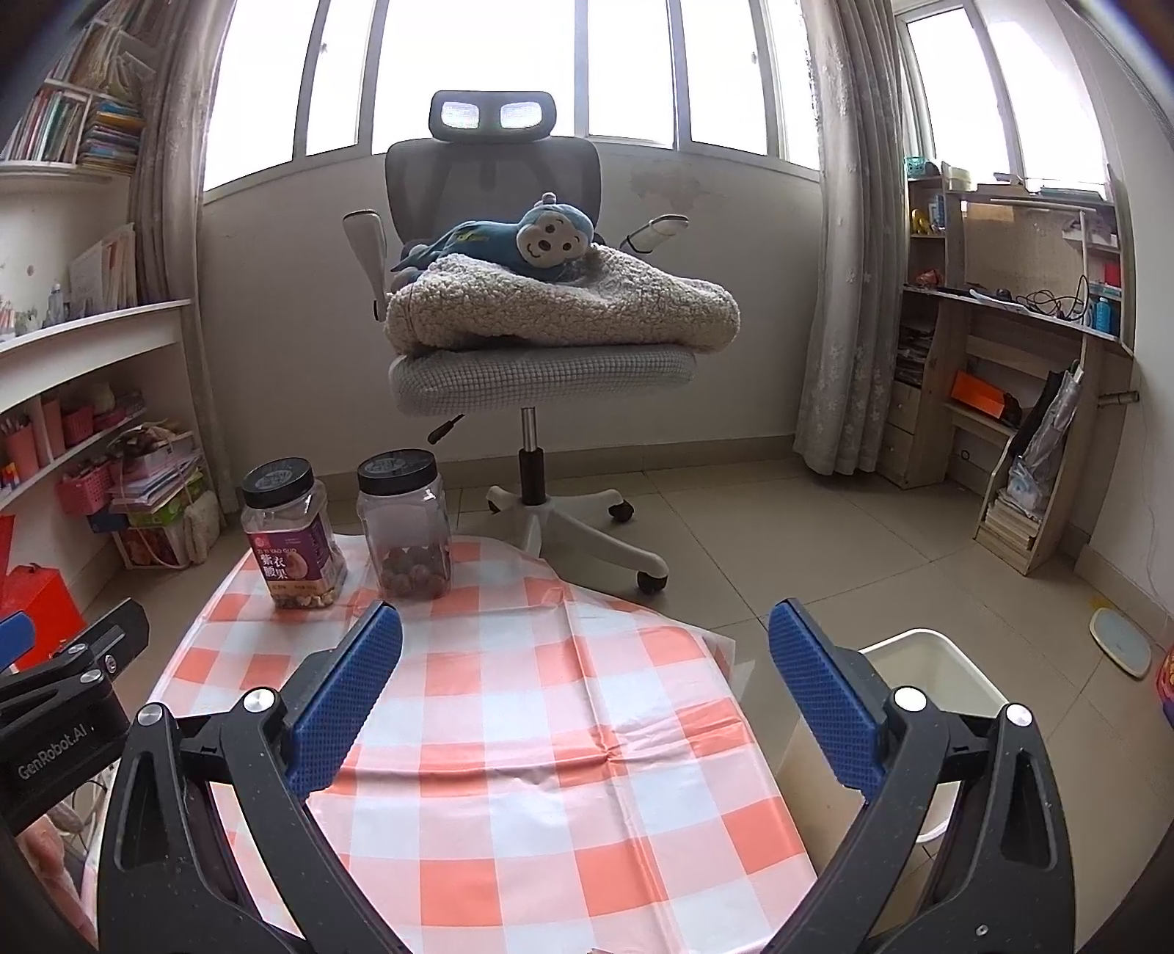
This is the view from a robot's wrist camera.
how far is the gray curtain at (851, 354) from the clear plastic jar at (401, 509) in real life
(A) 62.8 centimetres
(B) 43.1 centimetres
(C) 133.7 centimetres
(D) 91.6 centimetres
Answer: C
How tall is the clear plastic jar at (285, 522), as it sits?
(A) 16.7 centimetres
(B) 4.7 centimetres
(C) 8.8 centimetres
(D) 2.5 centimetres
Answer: A
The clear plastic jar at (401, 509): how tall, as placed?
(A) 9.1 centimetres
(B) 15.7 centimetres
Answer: B
